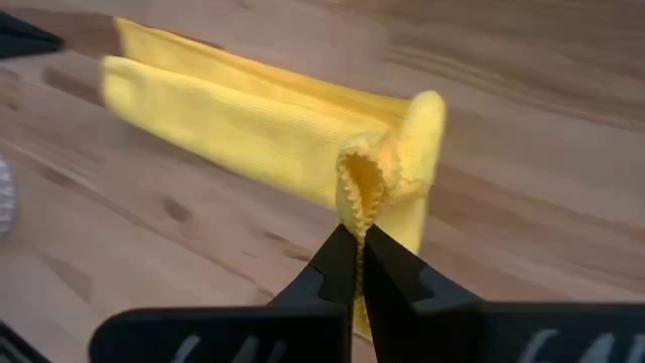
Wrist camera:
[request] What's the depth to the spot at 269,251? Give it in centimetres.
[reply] 26.9
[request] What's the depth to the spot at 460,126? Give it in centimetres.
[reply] 21.2
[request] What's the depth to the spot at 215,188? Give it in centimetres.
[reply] 28.4
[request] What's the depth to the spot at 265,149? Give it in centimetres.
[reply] 24.9
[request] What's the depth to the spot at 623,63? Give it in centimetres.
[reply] 18.0
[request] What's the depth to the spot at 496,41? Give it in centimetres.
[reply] 20.1
